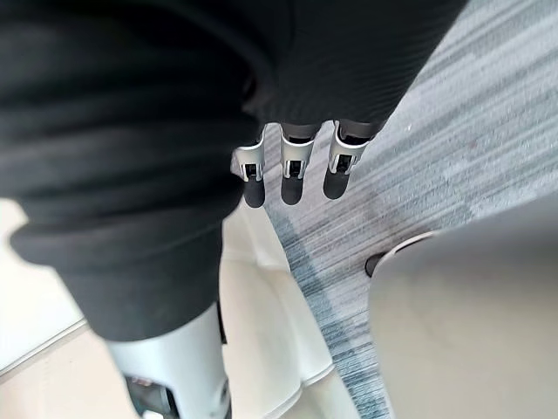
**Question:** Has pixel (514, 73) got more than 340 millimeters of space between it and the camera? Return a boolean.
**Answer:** true

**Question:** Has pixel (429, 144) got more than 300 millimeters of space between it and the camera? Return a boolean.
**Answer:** true

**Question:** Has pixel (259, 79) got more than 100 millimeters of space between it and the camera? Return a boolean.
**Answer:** false

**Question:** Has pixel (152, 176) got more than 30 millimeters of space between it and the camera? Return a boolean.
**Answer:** true

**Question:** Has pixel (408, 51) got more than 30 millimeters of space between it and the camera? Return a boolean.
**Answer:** true

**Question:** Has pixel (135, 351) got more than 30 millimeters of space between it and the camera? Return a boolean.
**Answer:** true

